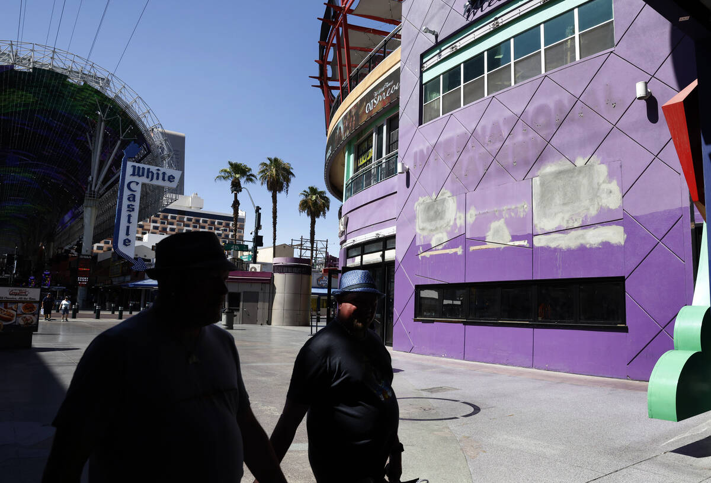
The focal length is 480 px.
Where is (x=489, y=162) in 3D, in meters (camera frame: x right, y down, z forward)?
(4.00, -2.35, 14.27)

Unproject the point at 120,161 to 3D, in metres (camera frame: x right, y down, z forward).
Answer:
(-25.43, -8.66, 51.81)

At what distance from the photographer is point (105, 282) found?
65.8 metres

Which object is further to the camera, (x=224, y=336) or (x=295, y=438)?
(x=295, y=438)

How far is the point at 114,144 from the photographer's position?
166 ft

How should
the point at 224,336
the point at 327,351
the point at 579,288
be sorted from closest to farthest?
the point at 224,336
the point at 327,351
the point at 579,288

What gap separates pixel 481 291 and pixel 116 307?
49.2m

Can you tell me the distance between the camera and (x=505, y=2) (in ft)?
46.5

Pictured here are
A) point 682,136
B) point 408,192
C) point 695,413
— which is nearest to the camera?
point 695,413

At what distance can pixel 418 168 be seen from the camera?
1689 cm

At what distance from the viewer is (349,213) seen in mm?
21969

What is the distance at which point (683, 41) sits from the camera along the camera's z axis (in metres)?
10.3

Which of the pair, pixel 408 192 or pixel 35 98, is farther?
pixel 35 98

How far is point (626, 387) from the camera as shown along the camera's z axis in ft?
30.9

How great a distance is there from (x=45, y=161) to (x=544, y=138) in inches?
2589

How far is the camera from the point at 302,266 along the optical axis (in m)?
36.6

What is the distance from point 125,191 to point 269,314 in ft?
57.6

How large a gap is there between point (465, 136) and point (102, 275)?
64682mm

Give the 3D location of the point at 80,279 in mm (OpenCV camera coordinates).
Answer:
(-27469, 3793, 47875)

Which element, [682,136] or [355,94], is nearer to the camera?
[682,136]

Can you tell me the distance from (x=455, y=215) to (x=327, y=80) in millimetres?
22133

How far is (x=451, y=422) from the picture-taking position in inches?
264

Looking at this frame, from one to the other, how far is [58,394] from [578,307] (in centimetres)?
1099
